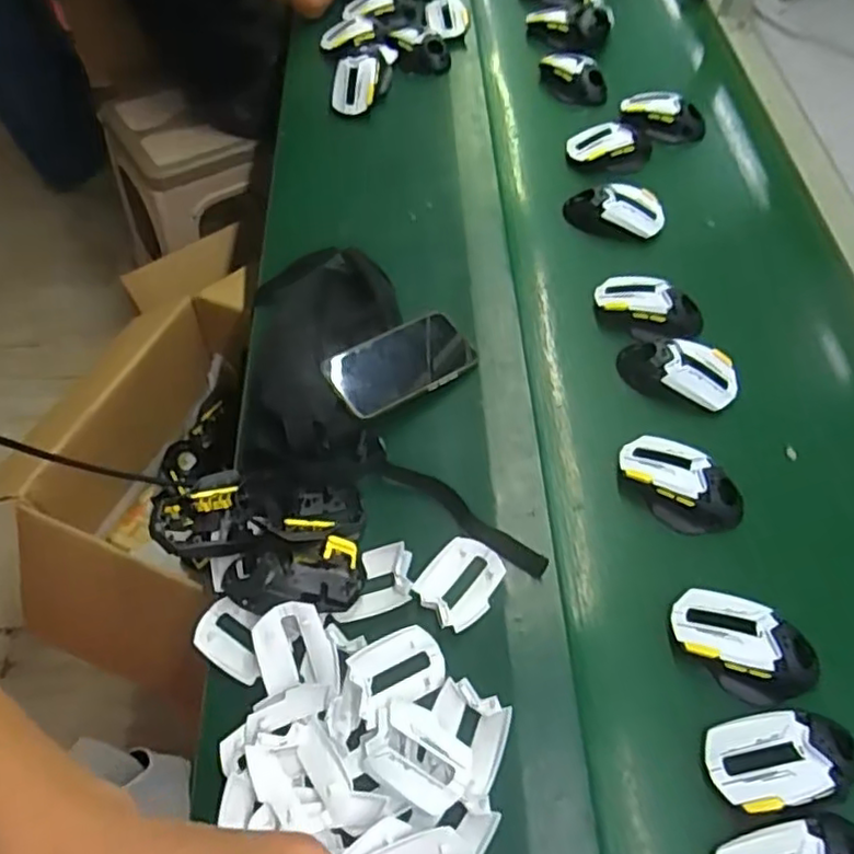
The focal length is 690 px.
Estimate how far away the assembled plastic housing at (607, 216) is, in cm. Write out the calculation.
Edges: (562, 207), (665, 219)
Real span ≈ 12.8 cm
Span in the image = √((665 − 562)² + (219 − 207)²) = 104 px
Distance from the camera = focal length × real span ÷ span in the image = 690 × 12.8 ÷ 104 = 84.9 cm
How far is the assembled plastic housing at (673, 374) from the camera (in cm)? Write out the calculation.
Edges: (619, 353), (739, 389)
Real span ≈ 13.0 cm
Span in the image = √((739 − 619)² + (389 − 353)²) = 125 px
Distance from the camera = focal length × real span ÷ span in the image = 690 × 13.0 ÷ 125 = 71.8 cm
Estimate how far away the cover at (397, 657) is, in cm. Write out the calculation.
Edges: (344, 697), (437, 642)
Real span ≈ 8.7 cm
Span in the image = √((437 − 344)² + (697 − 642)²) = 108 px
Distance from the camera = focal length × real span ÷ span in the image = 690 × 8.7 ÷ 108 = 55.6 cm
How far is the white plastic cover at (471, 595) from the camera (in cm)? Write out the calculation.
Edges: (498, 554), (438, 621)
Real span ≈ 7.8 cm
Span in the image = √((498 − 438)² + (621 − 554)²) = 90 px
Distance from the camera = focal length × real span ÷ span in the image = 690 × 7.8 ÷ 90 = 59.8 cm
